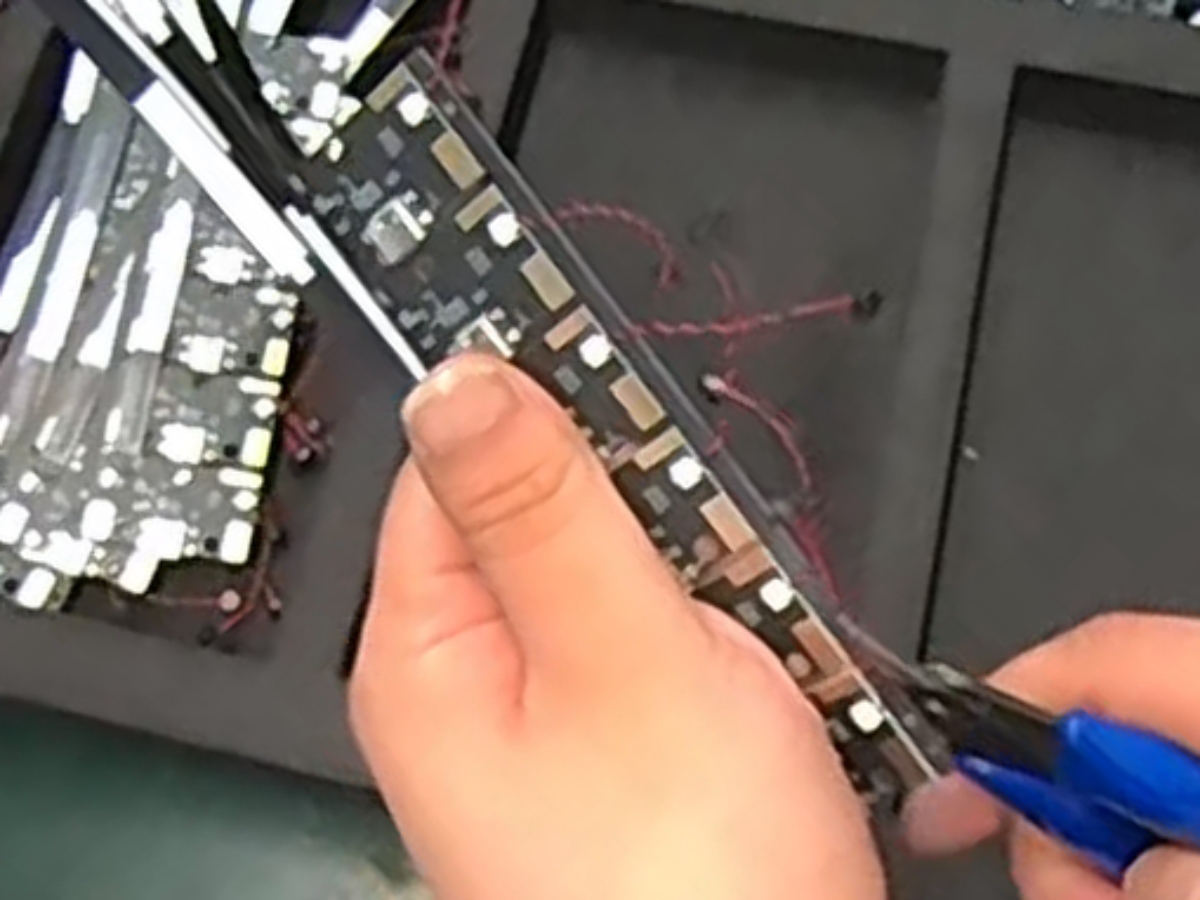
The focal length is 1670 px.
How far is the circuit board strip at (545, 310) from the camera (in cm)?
25.1
